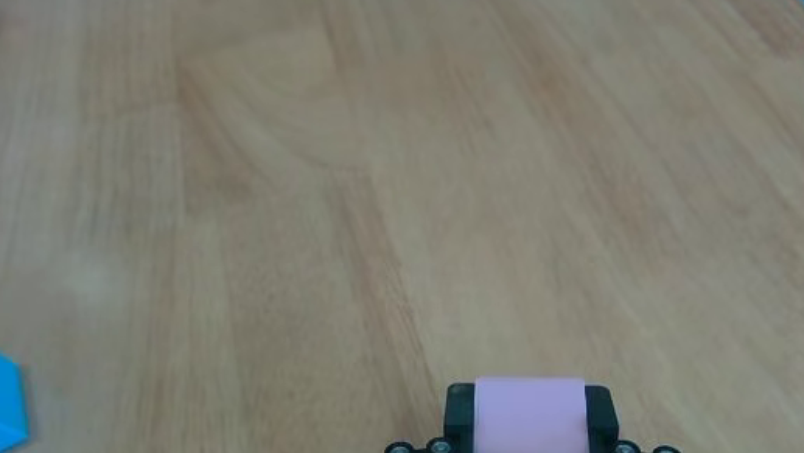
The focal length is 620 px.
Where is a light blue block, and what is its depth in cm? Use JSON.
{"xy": [6, 405], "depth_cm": 19.5}
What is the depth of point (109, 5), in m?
0.34
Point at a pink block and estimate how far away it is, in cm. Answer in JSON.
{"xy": [532, 428], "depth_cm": 15.9}
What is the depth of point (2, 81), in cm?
30.2
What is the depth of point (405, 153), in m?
0.26
